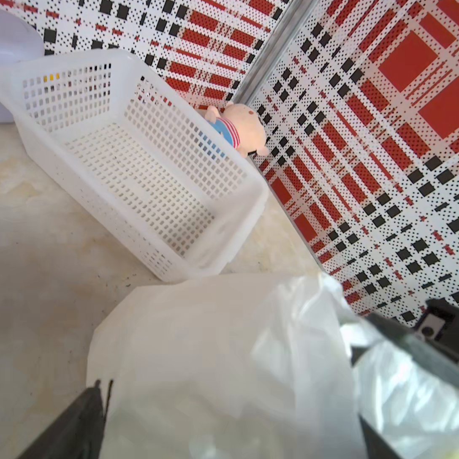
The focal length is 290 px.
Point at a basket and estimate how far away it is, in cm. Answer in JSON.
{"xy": [110, 132], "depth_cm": 52.1}
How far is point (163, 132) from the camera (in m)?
0.531
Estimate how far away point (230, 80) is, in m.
0.740
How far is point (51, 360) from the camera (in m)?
0.309
